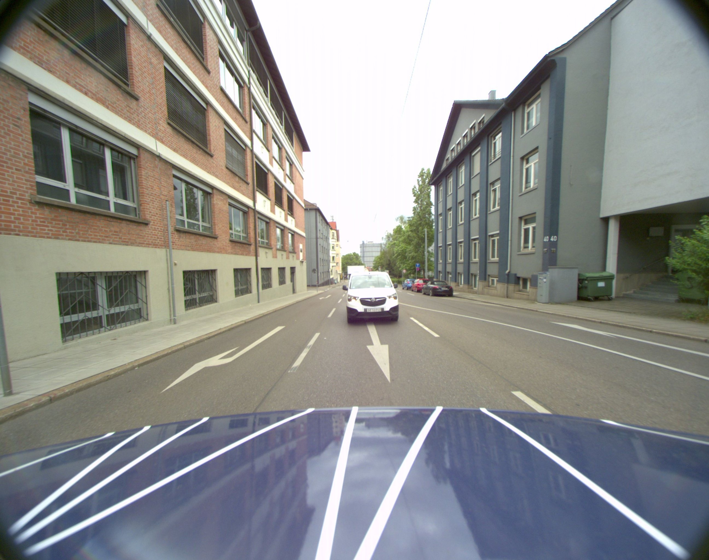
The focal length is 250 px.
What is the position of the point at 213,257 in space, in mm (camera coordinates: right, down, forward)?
(-6445, -1145, 11250)

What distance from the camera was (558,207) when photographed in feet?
42.7

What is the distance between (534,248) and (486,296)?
4.62 metres

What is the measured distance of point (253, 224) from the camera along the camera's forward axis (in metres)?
15.9

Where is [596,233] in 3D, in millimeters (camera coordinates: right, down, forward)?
(12809, -2603, 13277)

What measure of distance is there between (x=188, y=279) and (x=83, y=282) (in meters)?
3.78

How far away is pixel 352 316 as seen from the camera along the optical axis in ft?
25.9

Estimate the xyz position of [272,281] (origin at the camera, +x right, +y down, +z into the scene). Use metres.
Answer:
(-6.46, -0.10, 19.36)

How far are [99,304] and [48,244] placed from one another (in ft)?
5.89

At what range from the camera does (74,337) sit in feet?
19.5

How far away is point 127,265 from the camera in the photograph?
7.03 metres

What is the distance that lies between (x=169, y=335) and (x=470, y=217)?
76.1 feet

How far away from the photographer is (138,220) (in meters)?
7.61

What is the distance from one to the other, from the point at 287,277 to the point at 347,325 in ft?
53.0

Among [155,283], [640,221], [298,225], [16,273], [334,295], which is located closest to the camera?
[16,273]

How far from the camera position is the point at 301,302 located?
61.6ft

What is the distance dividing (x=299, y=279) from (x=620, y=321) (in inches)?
986

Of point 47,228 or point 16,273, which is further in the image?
point 47,228

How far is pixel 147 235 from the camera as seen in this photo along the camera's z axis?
25.6 feet

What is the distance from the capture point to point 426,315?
10571mm

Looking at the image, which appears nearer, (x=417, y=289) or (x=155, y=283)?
(x=155, y=283)

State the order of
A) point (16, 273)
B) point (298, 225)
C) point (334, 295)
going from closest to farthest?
point (16, 273) < point (334, 295) < point (298, 225)

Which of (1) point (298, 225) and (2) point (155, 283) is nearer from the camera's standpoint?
(2) point (155, 283)
